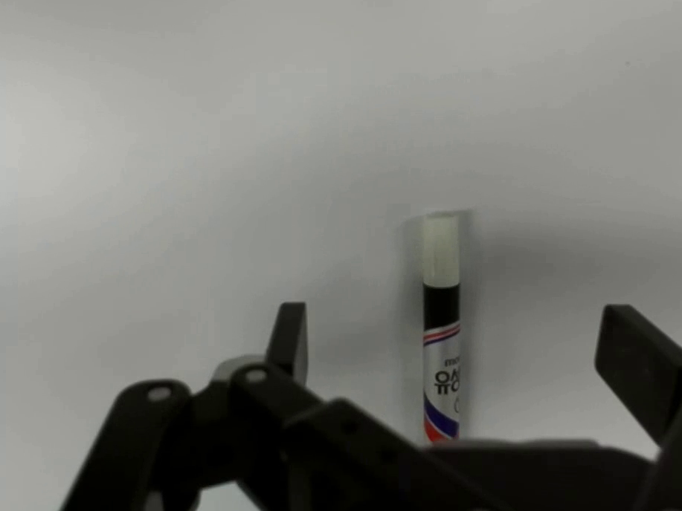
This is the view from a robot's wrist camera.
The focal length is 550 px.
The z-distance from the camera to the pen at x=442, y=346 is 227 millimeters.
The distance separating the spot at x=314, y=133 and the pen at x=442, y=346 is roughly 102 millimeters.
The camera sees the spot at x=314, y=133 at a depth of 219 millimeters.
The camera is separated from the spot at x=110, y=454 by 92 millimeters.
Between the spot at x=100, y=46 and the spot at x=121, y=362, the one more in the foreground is the spot at x=100, y=46.
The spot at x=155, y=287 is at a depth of 239 millimeters.
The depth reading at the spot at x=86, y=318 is 244 millimeters.
